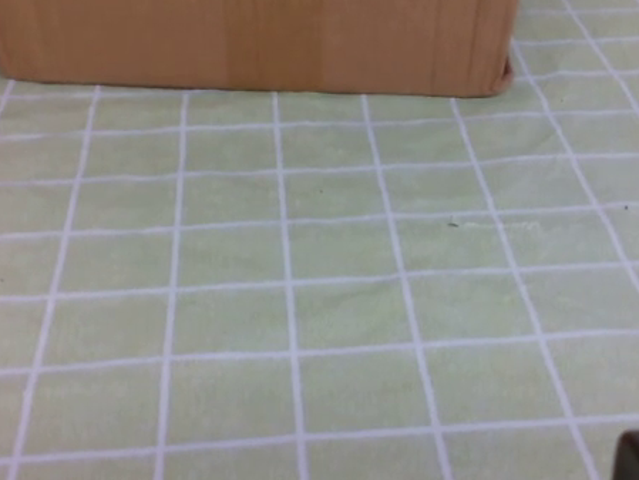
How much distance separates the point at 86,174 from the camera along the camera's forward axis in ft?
1.39

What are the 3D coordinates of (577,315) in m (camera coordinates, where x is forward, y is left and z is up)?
(0.355, -0.106, -0.031)

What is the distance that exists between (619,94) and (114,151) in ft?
0.91

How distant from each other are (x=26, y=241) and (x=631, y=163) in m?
0.29

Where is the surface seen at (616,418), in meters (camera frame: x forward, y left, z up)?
(0.316, -0.109, -0.065)

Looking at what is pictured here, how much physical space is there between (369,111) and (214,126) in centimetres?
8.4

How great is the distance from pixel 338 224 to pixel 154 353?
10.8 cm

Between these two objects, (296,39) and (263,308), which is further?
(296,39)

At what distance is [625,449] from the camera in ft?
0.36

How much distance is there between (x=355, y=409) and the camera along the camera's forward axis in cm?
31.7

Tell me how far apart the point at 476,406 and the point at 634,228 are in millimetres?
135

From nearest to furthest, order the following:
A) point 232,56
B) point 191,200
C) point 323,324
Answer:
1. point 323,324
2. point 191,200
3. point 232,56

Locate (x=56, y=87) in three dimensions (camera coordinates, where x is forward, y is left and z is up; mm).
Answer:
(481, 144, 84)

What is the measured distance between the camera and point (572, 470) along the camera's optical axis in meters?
0.30

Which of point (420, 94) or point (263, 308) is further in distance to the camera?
point (420, 94)

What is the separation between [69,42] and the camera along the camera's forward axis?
46.5cm

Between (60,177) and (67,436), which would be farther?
(60,177)

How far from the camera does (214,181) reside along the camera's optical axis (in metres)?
0.42

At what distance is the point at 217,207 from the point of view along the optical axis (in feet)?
1.33

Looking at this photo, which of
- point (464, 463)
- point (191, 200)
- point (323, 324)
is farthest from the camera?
point (191, 200)

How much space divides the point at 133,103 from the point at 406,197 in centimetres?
16.2

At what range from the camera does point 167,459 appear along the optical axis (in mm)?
300

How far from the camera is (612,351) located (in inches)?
13.40
